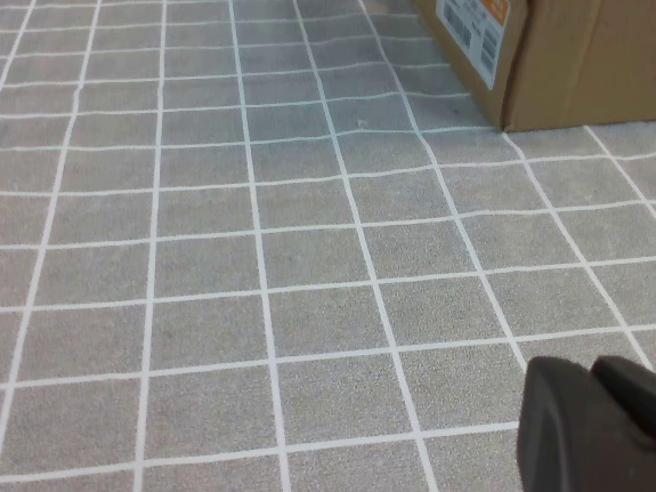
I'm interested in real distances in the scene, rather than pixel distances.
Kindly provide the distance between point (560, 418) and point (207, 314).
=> ~215 mm.
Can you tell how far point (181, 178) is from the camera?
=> ~361 mm.
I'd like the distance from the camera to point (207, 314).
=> ~288 mm.
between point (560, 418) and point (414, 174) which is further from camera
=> Point (414, 174).
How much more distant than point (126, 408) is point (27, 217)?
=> ~82 mm.
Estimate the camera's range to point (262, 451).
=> ~240 mm.
